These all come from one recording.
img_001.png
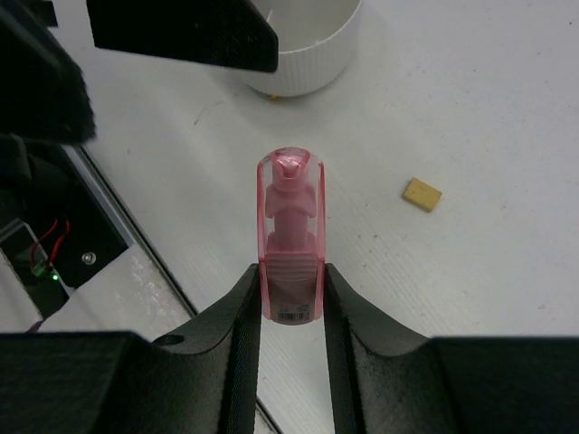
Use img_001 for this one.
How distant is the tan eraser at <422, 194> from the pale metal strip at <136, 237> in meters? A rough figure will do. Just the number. 0.30
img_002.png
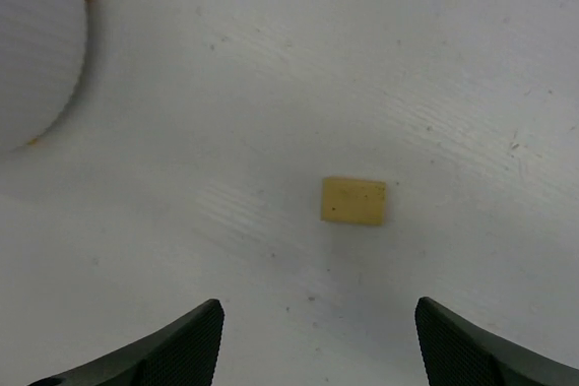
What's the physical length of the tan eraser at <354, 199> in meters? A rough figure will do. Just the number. 0.03
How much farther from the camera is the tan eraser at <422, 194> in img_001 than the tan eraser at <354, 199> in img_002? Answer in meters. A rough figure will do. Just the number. 0.15
